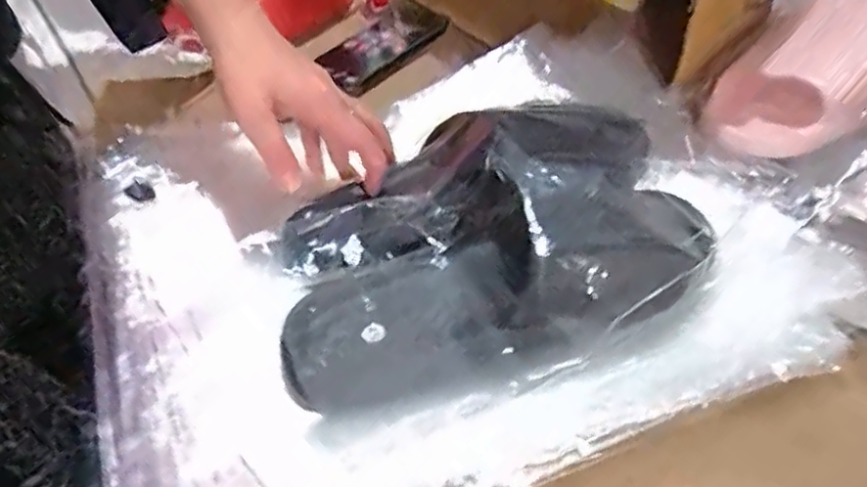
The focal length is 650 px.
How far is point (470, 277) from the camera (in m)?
0.360
